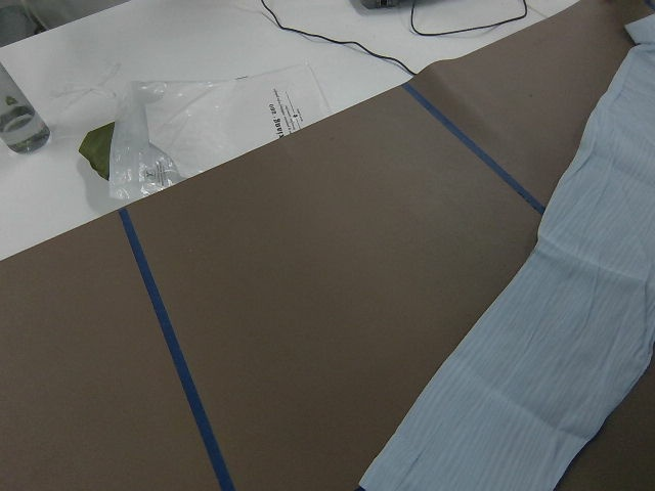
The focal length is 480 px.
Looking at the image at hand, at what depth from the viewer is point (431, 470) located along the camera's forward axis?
14.98 inches

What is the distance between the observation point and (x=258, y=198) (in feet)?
1.825

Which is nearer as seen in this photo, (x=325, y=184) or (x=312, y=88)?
(x=325, y=184)

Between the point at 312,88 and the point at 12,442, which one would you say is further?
the point at 312,88

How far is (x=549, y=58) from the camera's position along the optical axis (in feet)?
2.149

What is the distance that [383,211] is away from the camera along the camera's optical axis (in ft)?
1.741

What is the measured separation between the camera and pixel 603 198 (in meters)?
0.517

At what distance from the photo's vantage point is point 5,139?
2.520ft

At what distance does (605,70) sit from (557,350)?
0.423m

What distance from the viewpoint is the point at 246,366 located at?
44.3 cm

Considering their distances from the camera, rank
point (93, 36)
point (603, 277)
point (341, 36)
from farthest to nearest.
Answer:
point (93, 36) > point (341, 36) > point (603, 277)

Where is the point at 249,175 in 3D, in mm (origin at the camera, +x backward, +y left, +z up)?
(-578, 96, 89)

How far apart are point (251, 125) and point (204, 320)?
403mm

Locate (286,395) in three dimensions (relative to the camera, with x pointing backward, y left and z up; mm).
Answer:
(-424, 37, -131)

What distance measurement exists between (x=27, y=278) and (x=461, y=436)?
47.2 cm

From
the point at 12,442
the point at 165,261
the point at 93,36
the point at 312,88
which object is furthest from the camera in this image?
the point at 93,36

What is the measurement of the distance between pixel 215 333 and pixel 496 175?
35.7 centimetres

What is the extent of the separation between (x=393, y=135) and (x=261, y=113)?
0.933ft

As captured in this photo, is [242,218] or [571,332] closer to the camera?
[571,332]

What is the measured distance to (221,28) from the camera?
951 millimetres

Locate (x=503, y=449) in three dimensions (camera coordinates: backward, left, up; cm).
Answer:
(-38.5, -14.2, -16.3)

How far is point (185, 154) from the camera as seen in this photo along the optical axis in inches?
28.10

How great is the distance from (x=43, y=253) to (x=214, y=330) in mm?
234
